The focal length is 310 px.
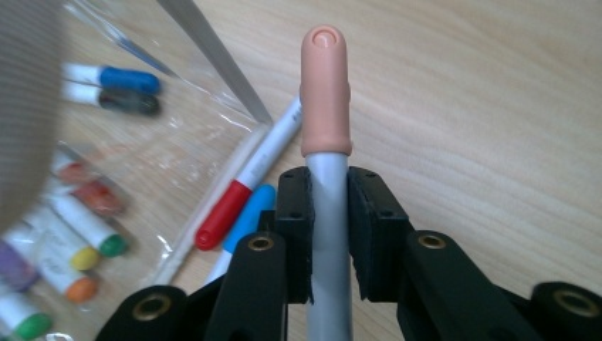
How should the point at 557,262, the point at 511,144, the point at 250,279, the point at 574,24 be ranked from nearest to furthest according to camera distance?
the point at 250,279 < the point at 557,262 < the point at 511,144 < the point at 574,24

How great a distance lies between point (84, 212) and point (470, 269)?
22.6 centimetres

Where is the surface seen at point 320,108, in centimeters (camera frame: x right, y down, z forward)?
(0.7, -2.1, 10.7)

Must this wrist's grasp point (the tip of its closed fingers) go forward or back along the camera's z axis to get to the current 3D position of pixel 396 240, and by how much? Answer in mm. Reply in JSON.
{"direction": "back", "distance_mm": 37}

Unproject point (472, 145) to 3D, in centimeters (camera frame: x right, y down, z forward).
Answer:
(11.3, -1.6, 20.3)

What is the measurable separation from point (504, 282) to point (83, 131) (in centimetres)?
30.9

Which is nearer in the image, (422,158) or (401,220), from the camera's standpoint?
(401,220)

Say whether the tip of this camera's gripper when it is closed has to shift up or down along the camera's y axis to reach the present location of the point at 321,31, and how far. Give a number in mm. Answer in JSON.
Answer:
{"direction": "up", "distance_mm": 59}

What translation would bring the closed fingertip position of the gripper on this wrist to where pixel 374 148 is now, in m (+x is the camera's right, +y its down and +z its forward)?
(0.041, -0.021, 0.098)

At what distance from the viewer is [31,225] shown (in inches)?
7.95

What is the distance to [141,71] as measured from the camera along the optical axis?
0.23 meters

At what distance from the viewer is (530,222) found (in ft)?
0.61

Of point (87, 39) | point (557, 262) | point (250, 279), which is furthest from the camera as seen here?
point (87, 39)

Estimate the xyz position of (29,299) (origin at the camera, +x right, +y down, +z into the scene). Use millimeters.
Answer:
(-170, 81, 193)

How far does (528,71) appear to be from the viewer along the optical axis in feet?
0.70

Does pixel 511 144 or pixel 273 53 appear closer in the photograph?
pixel 511 144

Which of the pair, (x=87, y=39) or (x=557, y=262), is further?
(x=87, y=39)

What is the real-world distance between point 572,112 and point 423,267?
8.53 inches

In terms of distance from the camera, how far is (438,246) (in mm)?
70

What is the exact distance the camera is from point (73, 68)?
9.47 inches

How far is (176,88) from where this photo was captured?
242 millimetres

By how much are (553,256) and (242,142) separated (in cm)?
20.4

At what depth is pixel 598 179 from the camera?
0.19 m

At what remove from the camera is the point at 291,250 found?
0.08 m

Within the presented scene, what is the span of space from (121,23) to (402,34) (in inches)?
9.44

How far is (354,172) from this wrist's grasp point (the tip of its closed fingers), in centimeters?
1.4
